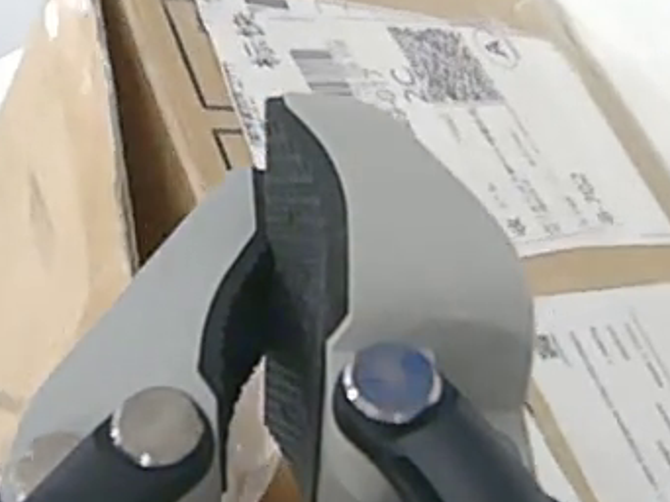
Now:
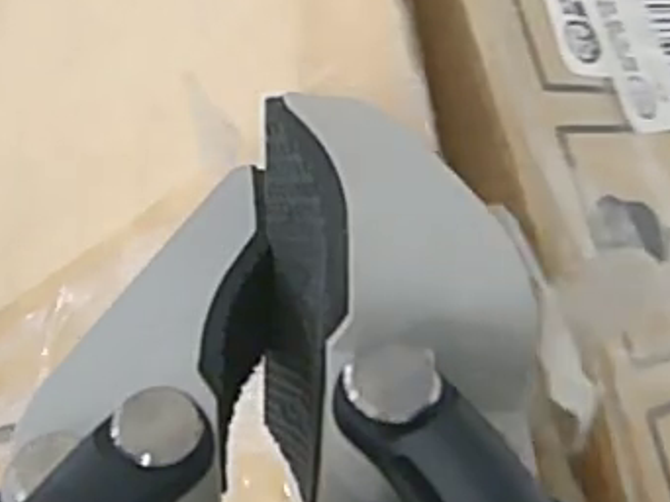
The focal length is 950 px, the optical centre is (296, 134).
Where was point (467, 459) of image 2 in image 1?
on the gripper
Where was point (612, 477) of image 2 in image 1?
out of view
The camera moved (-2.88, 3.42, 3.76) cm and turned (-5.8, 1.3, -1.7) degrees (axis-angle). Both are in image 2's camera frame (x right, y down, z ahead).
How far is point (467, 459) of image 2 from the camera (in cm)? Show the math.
Match in image 1: it moves with the camera, so can't triangulate
Depth ≈ 7.7 cm
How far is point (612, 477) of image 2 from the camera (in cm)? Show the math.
Match in image 1: out of view, so can't triangulate
Depth ≈ 12.3 cm
